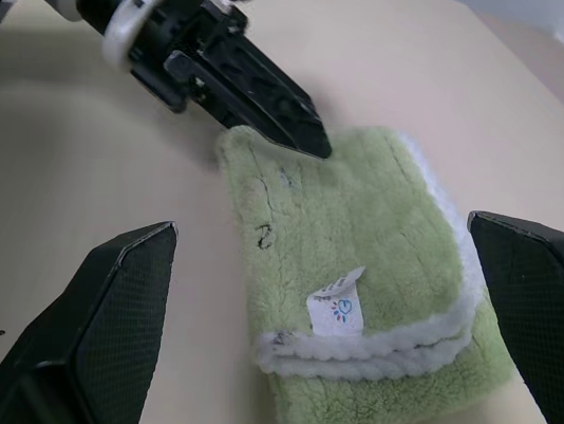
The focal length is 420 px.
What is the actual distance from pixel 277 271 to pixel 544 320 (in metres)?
0.124

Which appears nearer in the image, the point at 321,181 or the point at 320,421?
the point at 320,421

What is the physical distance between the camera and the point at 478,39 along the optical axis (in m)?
0.564

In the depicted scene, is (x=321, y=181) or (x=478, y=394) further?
(x=321, y=181)

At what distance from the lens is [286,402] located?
154 mm

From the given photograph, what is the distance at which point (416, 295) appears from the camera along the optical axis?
0.186m

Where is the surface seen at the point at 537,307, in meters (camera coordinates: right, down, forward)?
(0.047, 0.018, 0.076)

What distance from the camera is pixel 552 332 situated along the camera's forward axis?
0.236 feet

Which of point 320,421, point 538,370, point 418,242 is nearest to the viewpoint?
point 538,370

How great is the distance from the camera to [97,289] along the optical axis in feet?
0.216

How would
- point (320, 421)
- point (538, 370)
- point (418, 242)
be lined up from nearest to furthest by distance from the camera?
point (538, 370)
point (320, 421)
point (418, 242)

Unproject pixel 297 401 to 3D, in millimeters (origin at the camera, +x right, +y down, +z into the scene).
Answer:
(6, 70, 154)

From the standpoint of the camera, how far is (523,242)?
80 mm

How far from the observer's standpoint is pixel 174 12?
0.187 m

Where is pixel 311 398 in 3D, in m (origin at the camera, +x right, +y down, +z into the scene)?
(0.011, 0.069, 0.153)

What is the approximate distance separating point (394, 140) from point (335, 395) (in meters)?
0.171

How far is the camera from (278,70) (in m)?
0.205

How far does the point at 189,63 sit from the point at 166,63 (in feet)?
0.037

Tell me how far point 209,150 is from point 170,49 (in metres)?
0.065

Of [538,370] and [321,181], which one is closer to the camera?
[538,370]

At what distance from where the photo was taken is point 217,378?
0.158 metres

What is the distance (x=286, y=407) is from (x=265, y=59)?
0.155 meters

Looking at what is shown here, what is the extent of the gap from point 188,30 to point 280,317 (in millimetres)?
136
